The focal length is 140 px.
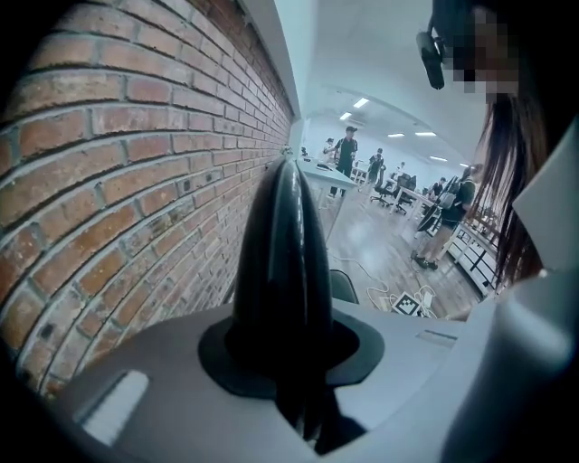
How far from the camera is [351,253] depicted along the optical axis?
1.52 m

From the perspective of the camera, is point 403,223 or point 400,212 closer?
point 403,223

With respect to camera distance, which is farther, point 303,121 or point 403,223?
point 403,223

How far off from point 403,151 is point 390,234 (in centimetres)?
388.4

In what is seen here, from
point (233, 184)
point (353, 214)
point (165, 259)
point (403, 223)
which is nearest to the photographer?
point (165, 259)

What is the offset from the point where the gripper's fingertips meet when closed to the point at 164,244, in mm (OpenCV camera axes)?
(-337, -15, 170)

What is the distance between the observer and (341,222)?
7.221 feet

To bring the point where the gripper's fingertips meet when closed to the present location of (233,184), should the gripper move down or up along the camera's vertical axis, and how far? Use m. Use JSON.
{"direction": "up", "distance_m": 0.275}

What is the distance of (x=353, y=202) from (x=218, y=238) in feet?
11.46

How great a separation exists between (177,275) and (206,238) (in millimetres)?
182

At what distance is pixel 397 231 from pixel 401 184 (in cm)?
212.2

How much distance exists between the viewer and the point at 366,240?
1839mm

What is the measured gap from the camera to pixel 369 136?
12.467 feet

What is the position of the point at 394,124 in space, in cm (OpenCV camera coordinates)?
(365.6, -370.5, 332.8)

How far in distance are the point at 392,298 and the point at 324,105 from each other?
18.290 feet

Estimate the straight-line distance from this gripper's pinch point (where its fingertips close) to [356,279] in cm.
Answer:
132.4

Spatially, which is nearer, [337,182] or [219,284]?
[219,284]

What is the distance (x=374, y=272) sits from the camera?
4.287 ft

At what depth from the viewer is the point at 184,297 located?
1.240 feet

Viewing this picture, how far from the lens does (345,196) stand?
116.3 centimetres

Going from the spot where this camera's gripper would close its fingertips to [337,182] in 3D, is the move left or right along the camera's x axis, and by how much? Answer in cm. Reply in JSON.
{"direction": "right", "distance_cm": 40.0}

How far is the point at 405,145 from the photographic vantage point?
11.408 ft

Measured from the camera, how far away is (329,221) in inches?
84.41

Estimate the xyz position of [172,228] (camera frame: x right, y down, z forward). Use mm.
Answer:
(-321, -5, 303)

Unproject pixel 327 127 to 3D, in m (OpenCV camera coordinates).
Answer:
(1.288, -3.616, 4.020)

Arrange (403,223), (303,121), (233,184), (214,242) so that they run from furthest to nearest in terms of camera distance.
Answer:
1. (403,223)
2. (303,121)
3. (233,184)
4. (214,242)

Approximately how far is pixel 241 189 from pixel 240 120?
0.35 m
